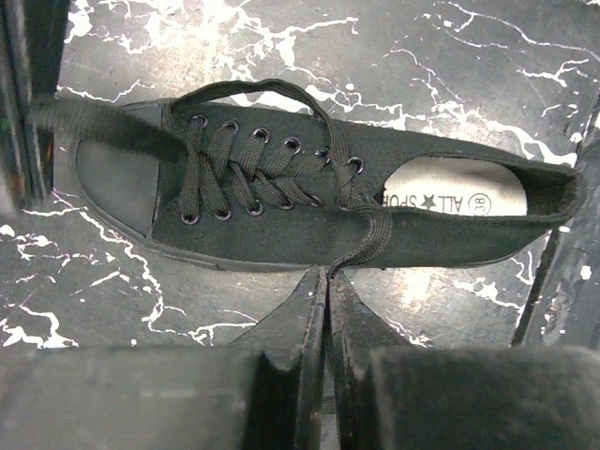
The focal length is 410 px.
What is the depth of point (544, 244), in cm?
24.4
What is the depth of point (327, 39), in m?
0.248
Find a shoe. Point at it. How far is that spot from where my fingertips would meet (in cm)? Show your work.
Where the fingertips would meet: at (327, 277), depth ~ 14.9 cm
Shoe: at (251, 189), depth ~ 19.5 cm
Forward = object depth - fingertip depth = 19.5 - 14.9 = 4.6 cm
Right of the fingertips ~ -3.7 cm
Down from the fingertips ~ -3.6 cm
Total distance = sqrt(forward**2 + right**2 + down**2) = sqrt(4.6**2 + (-3.7)**2 + (-3.6)**2) = 6.9 cm
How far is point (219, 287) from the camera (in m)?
0.239
